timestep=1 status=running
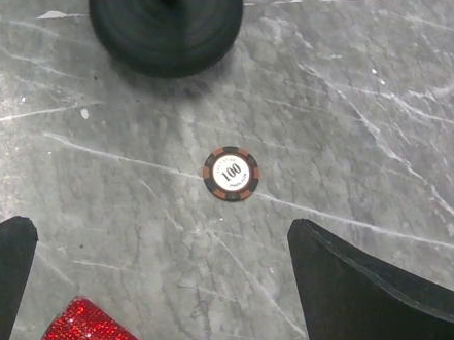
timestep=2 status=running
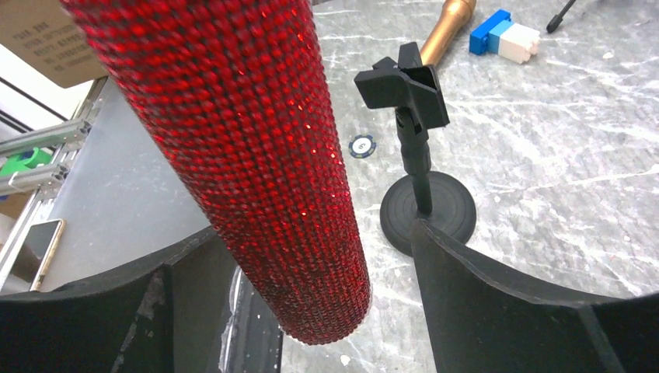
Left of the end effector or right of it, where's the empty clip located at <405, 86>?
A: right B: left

A

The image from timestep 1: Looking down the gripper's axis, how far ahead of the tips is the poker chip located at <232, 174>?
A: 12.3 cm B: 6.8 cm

A

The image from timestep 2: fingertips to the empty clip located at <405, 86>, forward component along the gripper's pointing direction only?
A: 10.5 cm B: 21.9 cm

A

